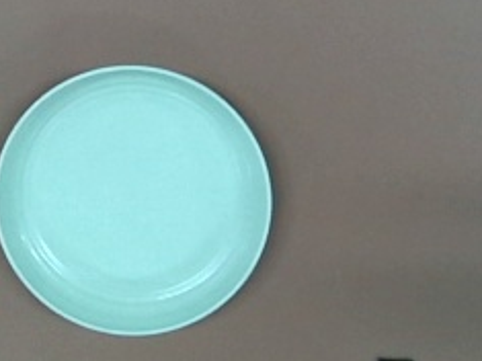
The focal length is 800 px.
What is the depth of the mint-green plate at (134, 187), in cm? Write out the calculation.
Real span ≈ 19.8 cm
Opposite edges: (132, 66), (132, 335)
Apparent span = 335 - 66 = 269 px
Depth = focal length · real span / apparent span = 800 · 19.8 / 269 = 58.9 cm
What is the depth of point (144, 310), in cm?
58.6
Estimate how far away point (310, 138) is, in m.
0.58
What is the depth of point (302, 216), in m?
0.59
